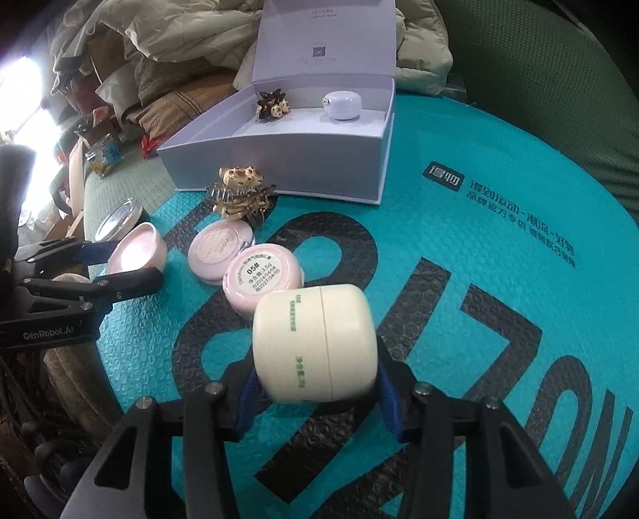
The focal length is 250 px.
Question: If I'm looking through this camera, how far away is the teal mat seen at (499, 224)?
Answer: approx. 165 millimetres

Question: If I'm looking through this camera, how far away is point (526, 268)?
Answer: approx. 141 millimetres

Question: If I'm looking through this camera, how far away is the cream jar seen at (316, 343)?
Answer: approx. 88 millimetres

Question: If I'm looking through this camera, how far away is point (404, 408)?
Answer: approx. 68 millimetres

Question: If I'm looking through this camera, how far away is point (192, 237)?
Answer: approx. 193 millimetres

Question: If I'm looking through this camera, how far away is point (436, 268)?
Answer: approx. 152 millimetres

